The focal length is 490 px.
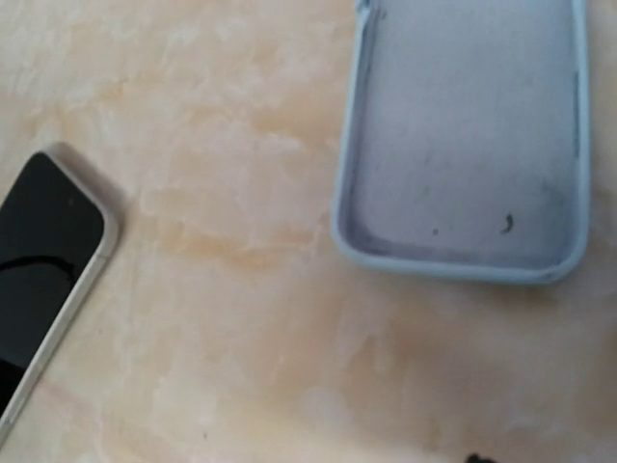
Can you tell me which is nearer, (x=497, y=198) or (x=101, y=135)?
(x=497, y=198)

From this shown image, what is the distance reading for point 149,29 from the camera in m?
0.21

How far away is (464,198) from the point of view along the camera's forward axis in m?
0.15

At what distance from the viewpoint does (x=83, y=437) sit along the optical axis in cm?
17.9

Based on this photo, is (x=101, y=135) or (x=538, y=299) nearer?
(x=538, y=299)

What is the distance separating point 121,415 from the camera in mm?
175

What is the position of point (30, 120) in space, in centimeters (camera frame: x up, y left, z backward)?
(5.7, 14.0, -23.0)

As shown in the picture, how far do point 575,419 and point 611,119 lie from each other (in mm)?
93

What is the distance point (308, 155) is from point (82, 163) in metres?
0.11

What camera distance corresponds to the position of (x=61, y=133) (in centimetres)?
21.9

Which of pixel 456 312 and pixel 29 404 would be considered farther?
pixel 29 404

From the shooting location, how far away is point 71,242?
0.19 metres

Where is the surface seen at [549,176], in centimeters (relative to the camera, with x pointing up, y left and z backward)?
(1.7, -7.6, -14.2)

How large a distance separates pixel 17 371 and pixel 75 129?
0.11 meters

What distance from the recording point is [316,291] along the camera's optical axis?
0.16m

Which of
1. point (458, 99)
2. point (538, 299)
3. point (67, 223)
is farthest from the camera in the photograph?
point (67, 223)

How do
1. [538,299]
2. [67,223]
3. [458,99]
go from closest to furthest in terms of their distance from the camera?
[538,299], [458,99], [67,223]

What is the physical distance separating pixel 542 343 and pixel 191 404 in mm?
118

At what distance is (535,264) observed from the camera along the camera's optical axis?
138 mm

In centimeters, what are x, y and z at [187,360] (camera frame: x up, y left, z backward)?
(-4.6, 4.2, -17.1)

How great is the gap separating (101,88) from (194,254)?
0.10 metres

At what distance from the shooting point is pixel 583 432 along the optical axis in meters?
0.12

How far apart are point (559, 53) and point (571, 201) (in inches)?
2.03
